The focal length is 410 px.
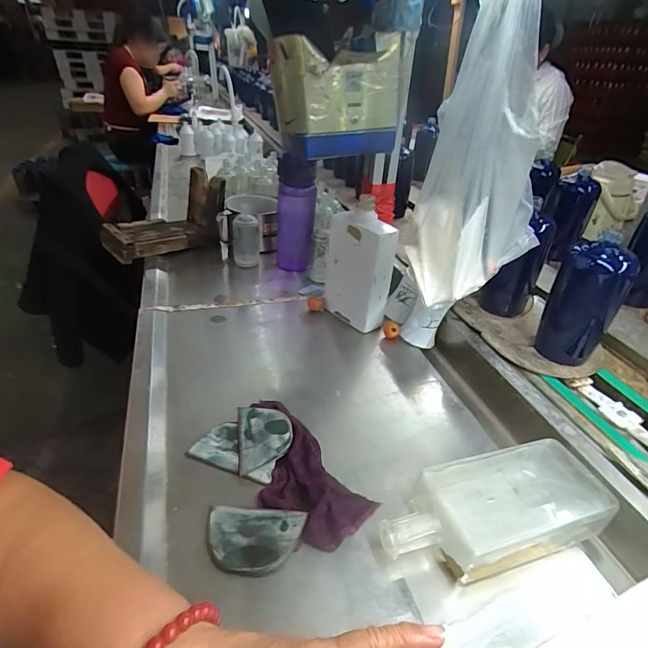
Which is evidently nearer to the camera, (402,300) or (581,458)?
(581,458)

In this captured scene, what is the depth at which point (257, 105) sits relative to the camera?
7.980 feet

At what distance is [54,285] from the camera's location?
1113 mm

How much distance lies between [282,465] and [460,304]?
0.414 meters

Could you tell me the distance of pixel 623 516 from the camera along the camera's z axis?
389 millimetres

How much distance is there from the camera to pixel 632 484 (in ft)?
1.362

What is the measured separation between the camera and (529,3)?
14.11 inches

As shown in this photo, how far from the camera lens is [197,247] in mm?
887

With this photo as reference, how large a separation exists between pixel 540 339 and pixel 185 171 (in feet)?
3.900

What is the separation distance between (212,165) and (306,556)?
1.154 meters

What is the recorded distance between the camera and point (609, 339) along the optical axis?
633 millimetres

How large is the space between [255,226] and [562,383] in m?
0.591

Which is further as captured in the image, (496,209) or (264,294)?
(264,294)

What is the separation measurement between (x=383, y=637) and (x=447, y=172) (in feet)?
1.284

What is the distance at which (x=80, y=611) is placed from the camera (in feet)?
0.653

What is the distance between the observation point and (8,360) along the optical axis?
1683mm

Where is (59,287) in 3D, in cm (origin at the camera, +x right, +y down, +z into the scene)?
(-72.5, -9.9, 111.4)

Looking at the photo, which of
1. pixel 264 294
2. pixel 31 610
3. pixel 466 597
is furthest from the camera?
pixel 264 294

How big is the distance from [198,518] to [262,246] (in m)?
0.623

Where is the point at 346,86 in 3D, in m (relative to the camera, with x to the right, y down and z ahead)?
(0.029, -0.301, 0.516)

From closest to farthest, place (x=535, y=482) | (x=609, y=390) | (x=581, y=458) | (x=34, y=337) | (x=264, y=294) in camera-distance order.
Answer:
(x=535, y=482), (x=581, y=458), (x=609, y=390), (x=264, y=294), (x=34, y=337)

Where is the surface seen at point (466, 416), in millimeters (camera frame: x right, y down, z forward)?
(185, 120, 527)

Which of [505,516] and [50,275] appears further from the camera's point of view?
[50,275]
